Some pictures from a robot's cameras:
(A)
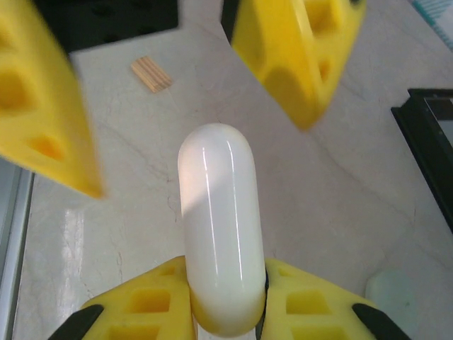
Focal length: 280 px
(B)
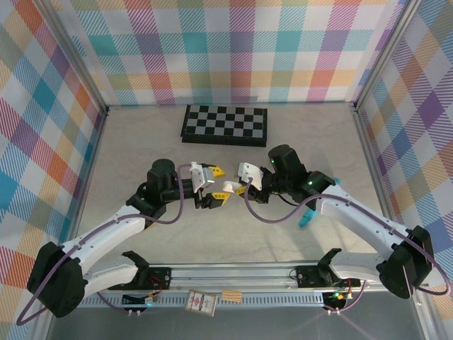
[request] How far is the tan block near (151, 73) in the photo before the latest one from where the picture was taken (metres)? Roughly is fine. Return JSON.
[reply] {"result_m": 0.40}
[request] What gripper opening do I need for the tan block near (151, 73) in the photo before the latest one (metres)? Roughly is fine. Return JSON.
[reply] {"result_m": 0.03}
